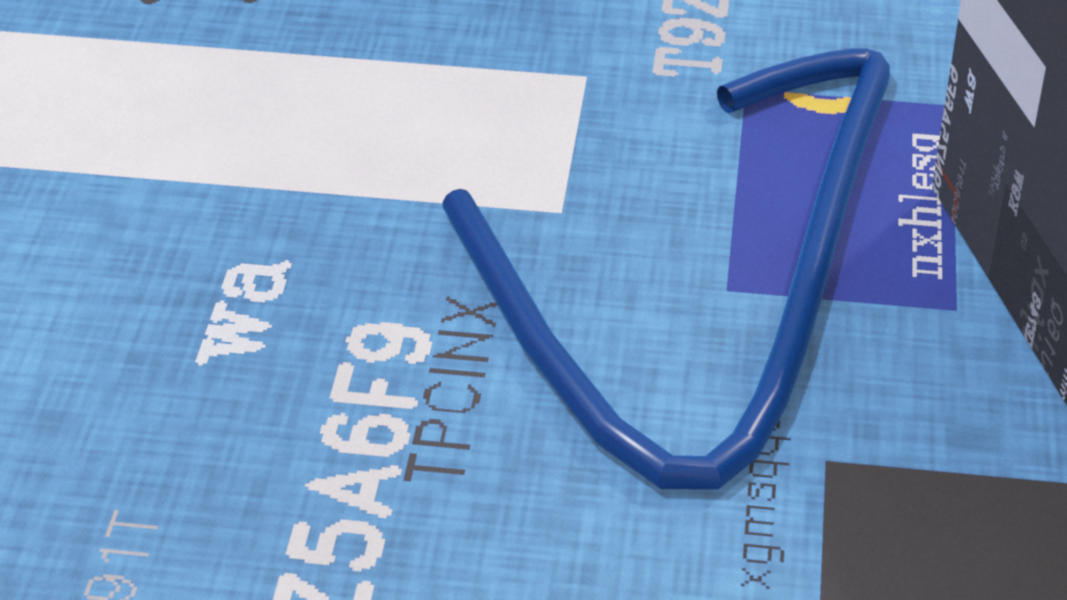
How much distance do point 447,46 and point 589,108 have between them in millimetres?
38

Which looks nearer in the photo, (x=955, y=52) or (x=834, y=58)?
(x=955, y=52)

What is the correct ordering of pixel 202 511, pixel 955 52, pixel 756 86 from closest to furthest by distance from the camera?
pixel 202 511, pixel 955 52, pixel 756 86

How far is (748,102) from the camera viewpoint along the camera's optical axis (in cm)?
47.2

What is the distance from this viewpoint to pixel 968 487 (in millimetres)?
392

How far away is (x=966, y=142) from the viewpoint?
432mm

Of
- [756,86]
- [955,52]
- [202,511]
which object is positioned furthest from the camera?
[756,86]

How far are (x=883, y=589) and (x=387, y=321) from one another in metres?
0.11

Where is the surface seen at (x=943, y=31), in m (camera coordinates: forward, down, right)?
(0.497, -0.060, 0.091)

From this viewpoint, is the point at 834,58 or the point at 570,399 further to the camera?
the point at 834,58

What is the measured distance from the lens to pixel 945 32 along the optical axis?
49.7 cm

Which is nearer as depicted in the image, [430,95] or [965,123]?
[965,123]

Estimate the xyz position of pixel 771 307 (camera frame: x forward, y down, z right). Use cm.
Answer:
(42.7, 0.2, 4.5)

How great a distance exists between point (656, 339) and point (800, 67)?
8.6 cm

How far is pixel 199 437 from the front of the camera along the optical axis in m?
0.40

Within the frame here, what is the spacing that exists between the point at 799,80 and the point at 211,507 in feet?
0.54

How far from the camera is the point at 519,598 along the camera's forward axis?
37.2 centimetres

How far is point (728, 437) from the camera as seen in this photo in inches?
15.50

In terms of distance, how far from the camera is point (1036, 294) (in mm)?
412

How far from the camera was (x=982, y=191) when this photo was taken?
0.43 meters

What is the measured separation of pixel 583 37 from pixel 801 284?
0.10 m

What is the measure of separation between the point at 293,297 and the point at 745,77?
4.38 inches

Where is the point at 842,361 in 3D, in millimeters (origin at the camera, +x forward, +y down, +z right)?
(416, 11, 57)
